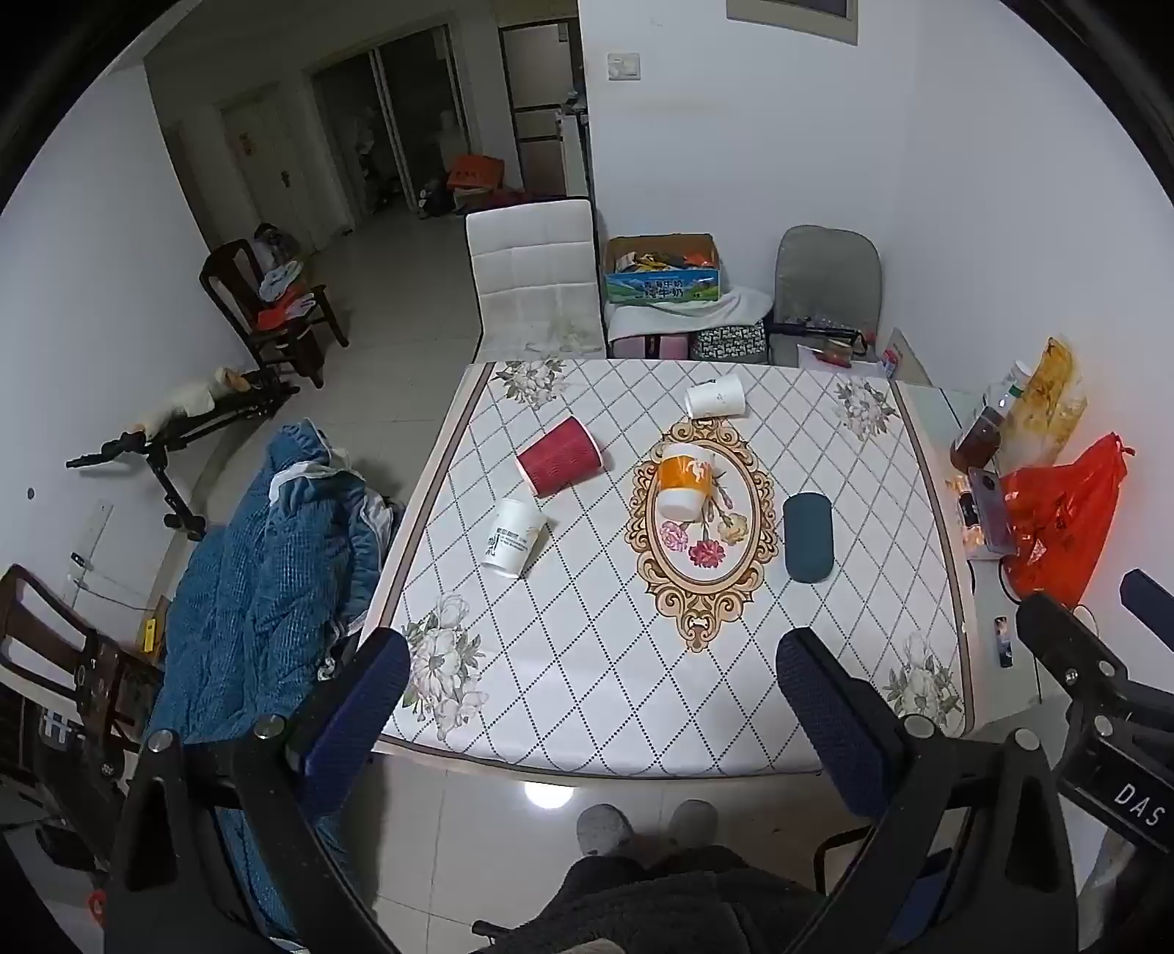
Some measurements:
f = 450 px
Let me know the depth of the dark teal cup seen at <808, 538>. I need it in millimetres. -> 541 mm
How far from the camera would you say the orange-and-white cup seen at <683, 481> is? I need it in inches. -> 23.1 in
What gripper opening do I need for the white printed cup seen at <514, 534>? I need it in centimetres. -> 6.0 cm
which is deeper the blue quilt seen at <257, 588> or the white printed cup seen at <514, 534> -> the blue quilt
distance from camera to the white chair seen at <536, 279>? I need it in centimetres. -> 132.3 cm
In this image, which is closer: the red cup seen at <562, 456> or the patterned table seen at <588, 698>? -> the patterned table
